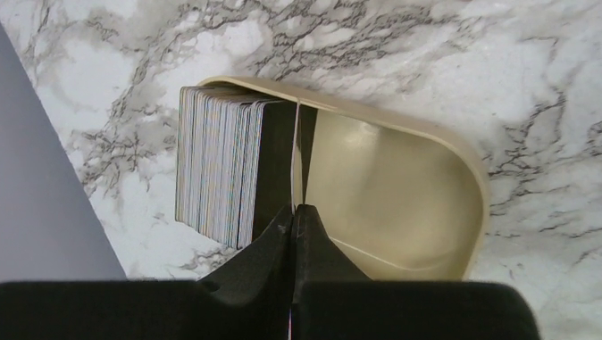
Estimate depth: point (204,186).
about 22.8 centimeters
Verify: point (564,13) has smaller depth from the camera than point (346,85). Return a boolean.
true
Along the viewing direction, how far away is point (446,205)?
about 21.5 centimeters
Which sits in front relative to the camera, point (298,62) or point (72,211)?
point (298,62)
